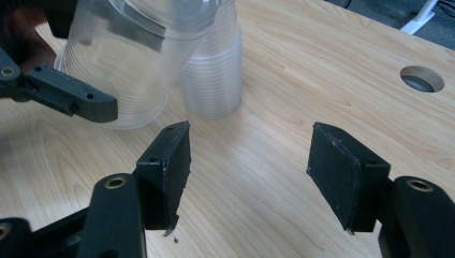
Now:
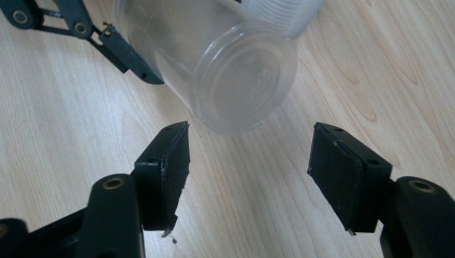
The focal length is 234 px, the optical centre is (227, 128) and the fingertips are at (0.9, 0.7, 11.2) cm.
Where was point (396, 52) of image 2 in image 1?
[321, 89]
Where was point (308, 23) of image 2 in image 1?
[242, 95]
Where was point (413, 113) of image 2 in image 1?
[362, 127]
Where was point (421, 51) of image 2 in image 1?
[339, 81]
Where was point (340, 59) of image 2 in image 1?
[280, 111]
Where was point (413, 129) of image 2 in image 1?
[371, 139]
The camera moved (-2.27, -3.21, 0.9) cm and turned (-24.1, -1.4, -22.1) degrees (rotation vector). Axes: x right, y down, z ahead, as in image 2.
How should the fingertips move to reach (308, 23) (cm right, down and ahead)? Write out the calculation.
Same point in image 1: (242, 95)
Lens distortion: small
With the camera's turn undone = (242, 95) rotated by (24.1, 1.4, 22.1) degrees = (285, -5)
Parallax in y = -5 − 23 = -28 px
Pixels from centre = -5 − 128 = -133 px
Depth = (focal length × move down − pixels from centre × move ahead) / parallax = (234 × (-3.21) − (-133) × 0.9) / (-28) = (-751.14 − (-119.7)) / (-28) = -631.44 / (-28) = 22.6 cm
Right of the camera ≈ 7.9 cm
Down from the camera ≈ -10.2 cm
From the fingertips = (right, down, depth) − fingertips = (7.9, -10.2, 22.6) − (0.9, 0.7, 11.2) = (7.0, -10.9, 11.4) cm
Between the fingers? no
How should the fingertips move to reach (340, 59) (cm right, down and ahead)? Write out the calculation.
Same point in image 1: (280, 111)
Lens distortion: small
With the camera's turn undone = (280, 111) rotated by (24.1, 1.4, 22.1) degrees = (315, 31)
Parallax in y = 31 − 59 = -28 px
Pixels from centre = 31 − 128 = -97 px
Depth = (focal length × move down − pixels from centre × move ahead) / parallax = (234 × (-3.21) − (-97) × 0.9) / (-28) = (-751.14 − (-87.3)) / (-28) = -663.84 / (-28) = 23.7 cm
Right of the camera ≈ 11.6 cm
Down from the camera ≈ -7.0 cm
From the fingertips = (right, down, depth) − fingertips = (11.6, -7.0, 23.7) − (0.9, 0.7, 11.2) = (10.7, -7.7, 12.5) cm
Between the fingers? no
